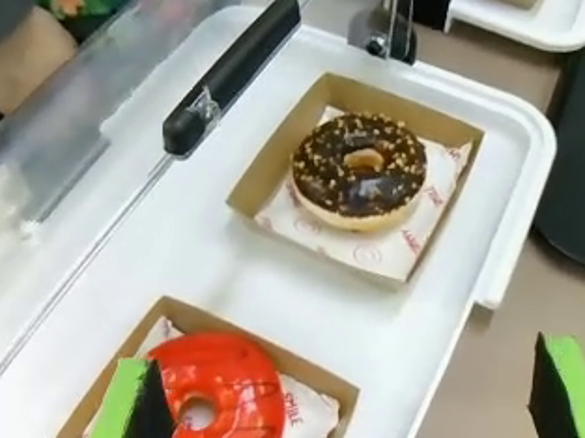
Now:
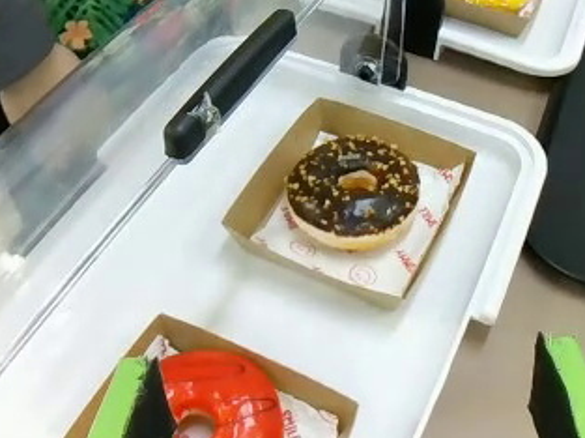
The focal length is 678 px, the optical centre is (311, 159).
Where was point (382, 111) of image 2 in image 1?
[390, 87]
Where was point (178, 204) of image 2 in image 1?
[183, 183]
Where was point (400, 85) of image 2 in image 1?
[409, 59]
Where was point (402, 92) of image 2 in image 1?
[411, 67]
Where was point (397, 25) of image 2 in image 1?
out of view
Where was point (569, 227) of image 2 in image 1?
[576, 209]
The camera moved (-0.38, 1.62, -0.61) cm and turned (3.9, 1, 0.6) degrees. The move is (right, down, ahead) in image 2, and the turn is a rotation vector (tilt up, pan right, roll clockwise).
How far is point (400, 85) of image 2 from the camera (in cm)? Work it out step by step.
Same point in image 1: (409, 59)
Lens distortion: small
Without the rotation = (409, 59) rotated by (-3.9, -1, -0.6) degrees = (395, 105)
Parallax in y = 105 - 85 = 20 px
Pixels from centre = 105 - 159 = -54 px
Depth = (focal length * move down - pixels from centre * move ahead) / parallax = (678 * 1.62 - (-54) * (-0.61)) / 20 = (1098.36 - 32.94) / 20 = 1065.42 / 20 = 53.3 cm
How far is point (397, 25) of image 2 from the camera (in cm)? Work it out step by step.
Same point in image 1: out of view, so can't triangulate
Estimated depth: about 52.8 cm
